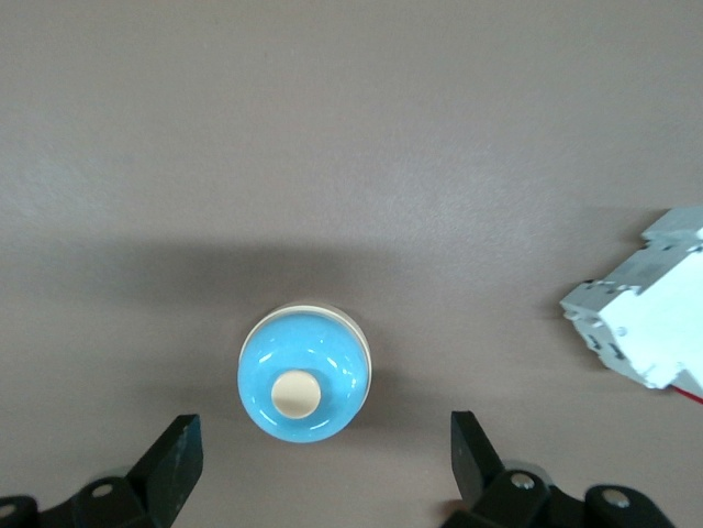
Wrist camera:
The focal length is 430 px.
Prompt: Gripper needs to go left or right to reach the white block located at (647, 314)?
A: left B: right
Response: B

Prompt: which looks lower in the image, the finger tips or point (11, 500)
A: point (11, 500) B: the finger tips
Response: A

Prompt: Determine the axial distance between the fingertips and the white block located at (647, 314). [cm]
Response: 1.4 cm

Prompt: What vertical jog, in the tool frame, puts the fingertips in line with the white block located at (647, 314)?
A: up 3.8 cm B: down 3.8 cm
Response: A

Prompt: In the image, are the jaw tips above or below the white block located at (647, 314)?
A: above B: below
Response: B

